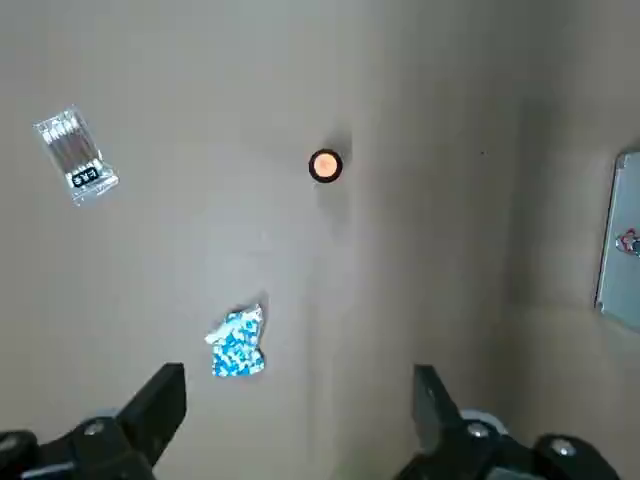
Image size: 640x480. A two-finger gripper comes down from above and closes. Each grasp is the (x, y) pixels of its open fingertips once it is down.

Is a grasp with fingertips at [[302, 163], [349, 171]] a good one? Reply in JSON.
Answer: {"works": true}

